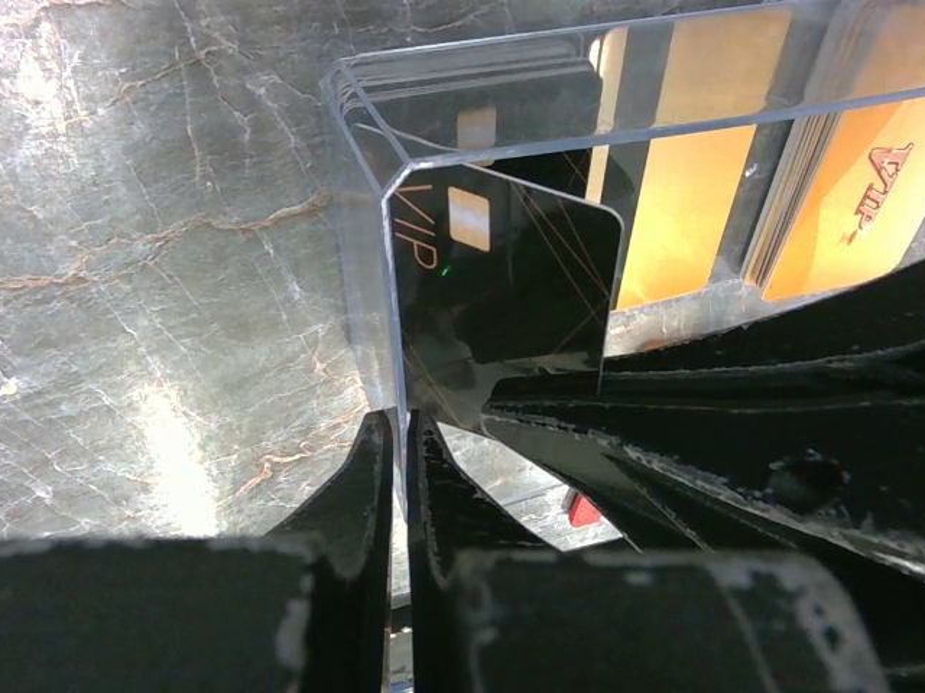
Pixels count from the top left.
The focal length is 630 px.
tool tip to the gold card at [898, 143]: 16.5 centimeters
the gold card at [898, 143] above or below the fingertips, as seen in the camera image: above
